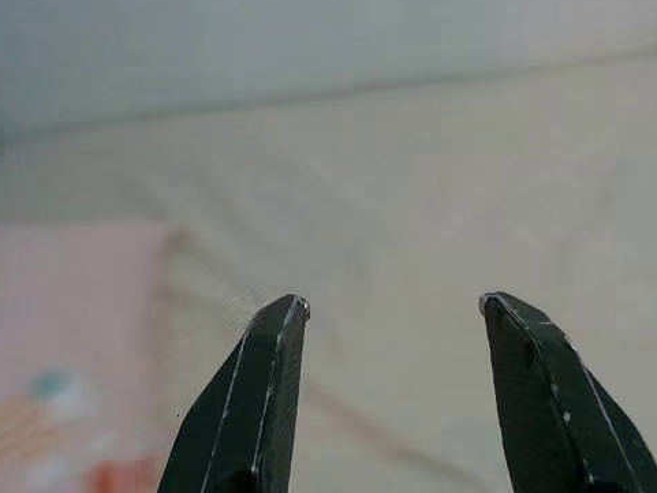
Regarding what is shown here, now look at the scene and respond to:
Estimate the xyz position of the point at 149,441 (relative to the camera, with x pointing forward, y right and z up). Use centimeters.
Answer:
(45.9, -14.1, -15.5)

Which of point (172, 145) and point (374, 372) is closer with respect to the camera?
point (374, 372)

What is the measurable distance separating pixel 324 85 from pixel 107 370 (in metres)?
0.602

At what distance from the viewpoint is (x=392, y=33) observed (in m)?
0.875

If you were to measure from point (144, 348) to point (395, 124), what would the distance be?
1.611 ft

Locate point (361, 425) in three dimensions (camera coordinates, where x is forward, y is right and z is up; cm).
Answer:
(47.8, 2.8, -15.0)

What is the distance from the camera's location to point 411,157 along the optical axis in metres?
0.776

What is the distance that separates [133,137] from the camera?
0.871m

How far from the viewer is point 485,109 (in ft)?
2.766

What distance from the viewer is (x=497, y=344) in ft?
0.339

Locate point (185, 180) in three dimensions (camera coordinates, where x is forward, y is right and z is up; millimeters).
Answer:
(784, -198, 91)

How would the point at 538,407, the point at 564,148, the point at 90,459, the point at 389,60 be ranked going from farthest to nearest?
the point at 389,60, the point at 564,148, the point at 90,459, the point at 538,407

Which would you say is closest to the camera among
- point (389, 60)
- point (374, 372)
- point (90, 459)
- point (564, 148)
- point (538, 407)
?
point (538, 407)

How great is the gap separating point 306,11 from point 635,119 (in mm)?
521

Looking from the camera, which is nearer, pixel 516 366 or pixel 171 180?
pixel 516 366

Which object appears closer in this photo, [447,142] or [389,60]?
[447,142]

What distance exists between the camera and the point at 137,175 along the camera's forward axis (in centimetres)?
80.4

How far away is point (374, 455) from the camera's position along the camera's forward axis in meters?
0.458

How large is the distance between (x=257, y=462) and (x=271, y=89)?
2.930ft

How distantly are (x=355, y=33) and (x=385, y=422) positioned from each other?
2.045ft

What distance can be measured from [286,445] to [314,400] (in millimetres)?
424

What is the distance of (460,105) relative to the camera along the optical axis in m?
0.854

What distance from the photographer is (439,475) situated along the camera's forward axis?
44.0 centimetres
